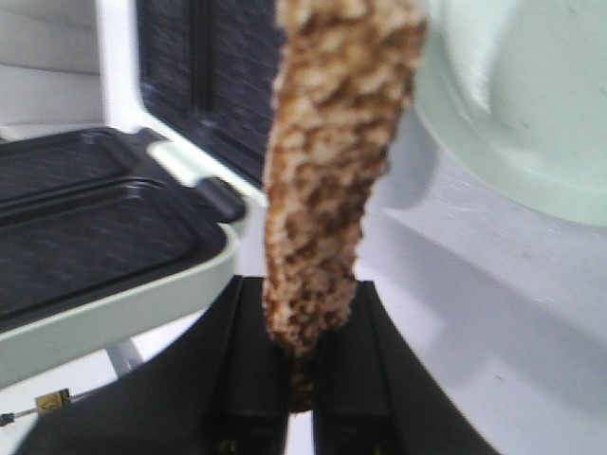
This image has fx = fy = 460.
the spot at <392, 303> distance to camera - 11.0 inches
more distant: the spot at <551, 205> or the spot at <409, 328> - the spot at <409, 328>
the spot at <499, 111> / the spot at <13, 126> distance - 50.4 inches
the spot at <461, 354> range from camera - 9.6 inches
